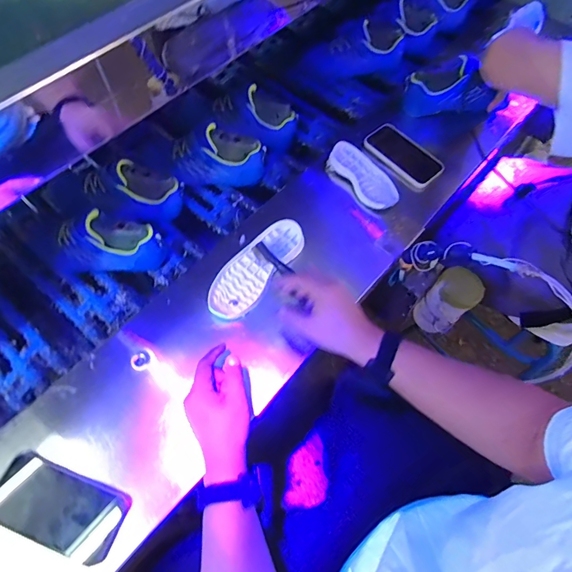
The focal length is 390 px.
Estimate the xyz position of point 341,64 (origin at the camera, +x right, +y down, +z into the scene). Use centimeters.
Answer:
(13.1, -52.5, 92.8)

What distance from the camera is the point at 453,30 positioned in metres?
1.024

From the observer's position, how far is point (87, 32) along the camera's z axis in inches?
16.27

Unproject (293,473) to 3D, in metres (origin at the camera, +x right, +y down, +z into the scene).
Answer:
(0.023, 0.577, 1.210)

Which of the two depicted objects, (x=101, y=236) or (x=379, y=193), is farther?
(x=379, y=193)

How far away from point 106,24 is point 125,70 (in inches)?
25.76

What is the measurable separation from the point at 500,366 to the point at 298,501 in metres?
0.810

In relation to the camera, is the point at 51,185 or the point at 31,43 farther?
the point at 51,185

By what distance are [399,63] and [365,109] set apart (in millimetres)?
164

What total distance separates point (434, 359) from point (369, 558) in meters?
0.239

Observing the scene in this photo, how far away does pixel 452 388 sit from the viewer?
49.5 cm

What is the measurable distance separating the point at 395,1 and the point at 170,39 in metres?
0.577

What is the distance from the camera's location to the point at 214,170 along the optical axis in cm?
74.1

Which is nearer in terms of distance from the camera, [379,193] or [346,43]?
[379,193]

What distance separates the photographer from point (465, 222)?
0.886 meters

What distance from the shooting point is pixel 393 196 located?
2.355 feet

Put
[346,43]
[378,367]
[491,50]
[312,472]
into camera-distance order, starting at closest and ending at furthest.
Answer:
[378,367]
[491,50]
[346,43]
[312,472]

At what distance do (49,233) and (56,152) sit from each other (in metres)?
0.427

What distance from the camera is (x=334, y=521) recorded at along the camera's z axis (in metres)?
0.677

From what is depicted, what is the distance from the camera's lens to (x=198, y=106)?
835mm

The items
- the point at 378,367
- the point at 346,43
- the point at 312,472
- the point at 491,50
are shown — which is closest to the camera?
the point at 378,367

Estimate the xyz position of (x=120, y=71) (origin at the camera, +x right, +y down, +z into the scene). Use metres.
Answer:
(-0.412, -0.535, 0.976)

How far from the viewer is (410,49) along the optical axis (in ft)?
3.177
